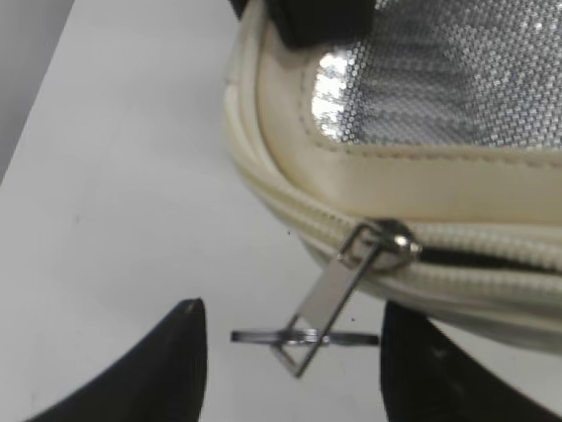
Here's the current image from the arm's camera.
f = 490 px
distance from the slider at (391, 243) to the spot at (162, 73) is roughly 10 in
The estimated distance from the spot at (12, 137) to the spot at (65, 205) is 4 in.
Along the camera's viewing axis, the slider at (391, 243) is 3 in out.
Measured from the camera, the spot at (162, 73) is 12 in away.
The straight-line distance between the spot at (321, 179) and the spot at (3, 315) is 12 in.
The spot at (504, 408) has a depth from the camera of 3 in.
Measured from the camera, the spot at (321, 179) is 4 in away.
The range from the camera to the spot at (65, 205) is 13 in.
